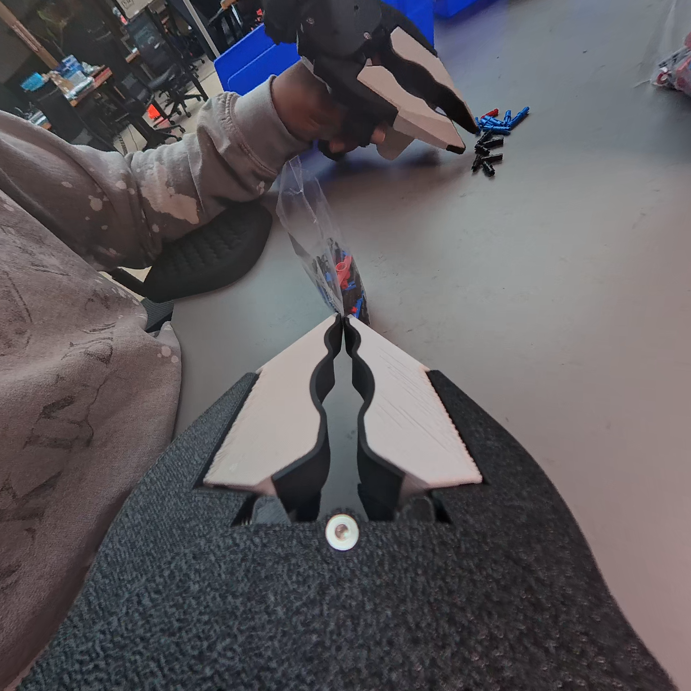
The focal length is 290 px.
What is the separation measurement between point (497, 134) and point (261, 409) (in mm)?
318

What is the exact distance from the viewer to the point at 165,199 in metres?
0.336

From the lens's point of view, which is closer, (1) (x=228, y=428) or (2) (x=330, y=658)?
(2) (x=330, y=658)

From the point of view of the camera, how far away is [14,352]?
0.188m

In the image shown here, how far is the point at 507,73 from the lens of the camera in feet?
0.994

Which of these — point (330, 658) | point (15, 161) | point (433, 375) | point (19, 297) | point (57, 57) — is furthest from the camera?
point (57, 57)

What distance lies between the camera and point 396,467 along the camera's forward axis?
67 mm

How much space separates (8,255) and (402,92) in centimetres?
32.2

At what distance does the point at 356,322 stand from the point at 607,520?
0.128m

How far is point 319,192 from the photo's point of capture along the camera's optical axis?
15.3cm

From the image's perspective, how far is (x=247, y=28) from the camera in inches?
117.20

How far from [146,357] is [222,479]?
22.3 centimetres

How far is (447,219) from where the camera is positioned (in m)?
0.234

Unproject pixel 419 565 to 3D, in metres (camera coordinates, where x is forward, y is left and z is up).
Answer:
(0.048, -0.012, -0.036)

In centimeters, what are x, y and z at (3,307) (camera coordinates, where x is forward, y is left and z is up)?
(19.3, 22.8, 2.5)

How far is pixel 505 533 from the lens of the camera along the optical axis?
0.182 ft

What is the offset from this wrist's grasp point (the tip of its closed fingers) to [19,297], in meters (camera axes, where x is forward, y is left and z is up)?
(0.051, 0.229, 0.019)

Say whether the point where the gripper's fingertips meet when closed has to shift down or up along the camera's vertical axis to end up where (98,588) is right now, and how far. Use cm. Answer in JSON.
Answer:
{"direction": "down", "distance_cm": 5.5}

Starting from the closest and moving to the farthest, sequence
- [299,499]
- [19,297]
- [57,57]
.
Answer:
[299,499], [19,297], [57,57]

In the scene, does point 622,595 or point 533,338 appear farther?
point 533,338

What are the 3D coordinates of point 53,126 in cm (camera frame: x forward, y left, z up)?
(235.9, 238.0, 178.5)

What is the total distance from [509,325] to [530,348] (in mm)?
19

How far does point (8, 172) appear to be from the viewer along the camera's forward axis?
0.256 meters

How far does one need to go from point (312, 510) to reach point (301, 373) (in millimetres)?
105

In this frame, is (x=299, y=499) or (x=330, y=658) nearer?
(x=330, y=658)

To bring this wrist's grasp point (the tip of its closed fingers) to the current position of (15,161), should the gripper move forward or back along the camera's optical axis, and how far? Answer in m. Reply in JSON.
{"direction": "forward", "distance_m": 0.104}

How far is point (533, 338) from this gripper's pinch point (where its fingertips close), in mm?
106
